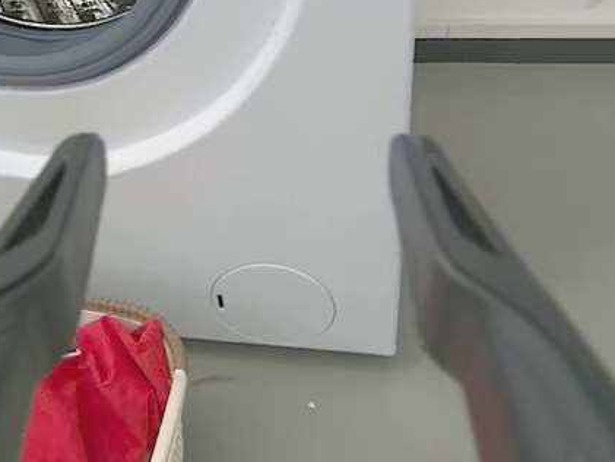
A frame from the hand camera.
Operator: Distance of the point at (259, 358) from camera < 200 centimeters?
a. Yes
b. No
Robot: a
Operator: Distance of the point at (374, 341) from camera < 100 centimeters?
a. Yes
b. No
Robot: a
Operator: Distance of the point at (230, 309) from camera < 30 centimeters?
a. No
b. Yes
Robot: a
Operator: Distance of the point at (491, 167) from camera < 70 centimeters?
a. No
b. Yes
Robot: a
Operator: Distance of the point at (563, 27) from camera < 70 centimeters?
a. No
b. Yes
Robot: a
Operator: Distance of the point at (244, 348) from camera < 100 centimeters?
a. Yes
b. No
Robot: a
